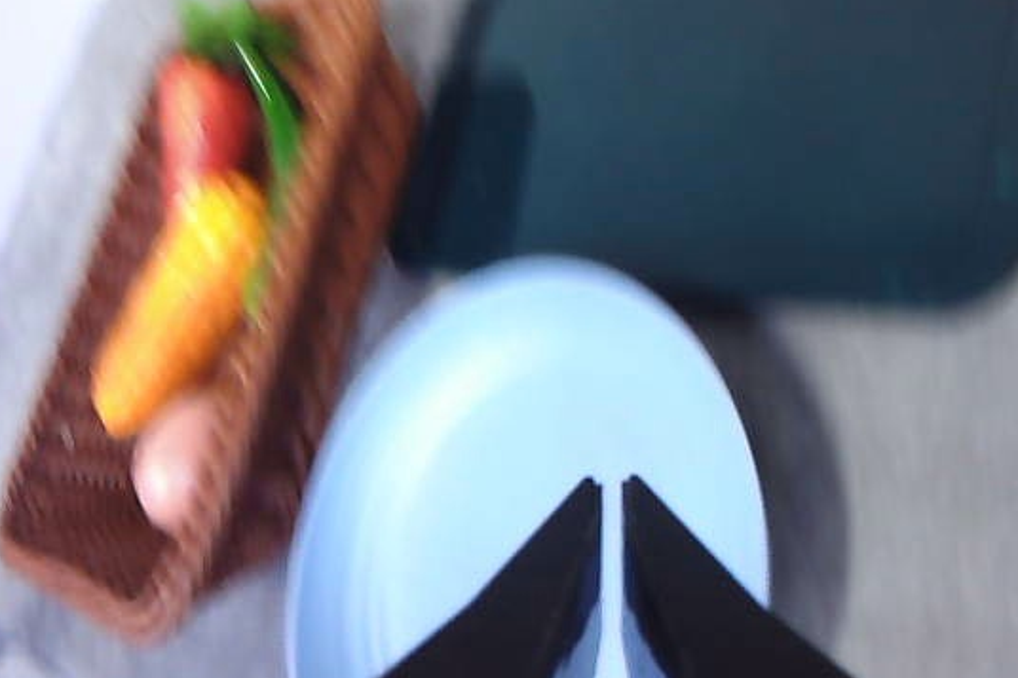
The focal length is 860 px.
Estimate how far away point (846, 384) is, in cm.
23.2
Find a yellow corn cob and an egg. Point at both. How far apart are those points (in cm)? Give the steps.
Yellow corn cob: pixel (181, 308), depth ≈ 39.2 cm
Egg: pixel (171, 449), depth ≈ 37.4 cm
Offset across the image ≈ 6.1 cm
Depth offset = 39.2 - 37.4 = 1.8 cm
Total distance = √(offset across the image² + depth offset²) = √(6.1² + 1.8²) = 6.4 cm
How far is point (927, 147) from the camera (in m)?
0.230
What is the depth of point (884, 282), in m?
0.231
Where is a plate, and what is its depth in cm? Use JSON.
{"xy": [544, 375], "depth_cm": 29.9}
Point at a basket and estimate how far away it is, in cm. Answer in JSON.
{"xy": [75, 534], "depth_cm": 38.8}
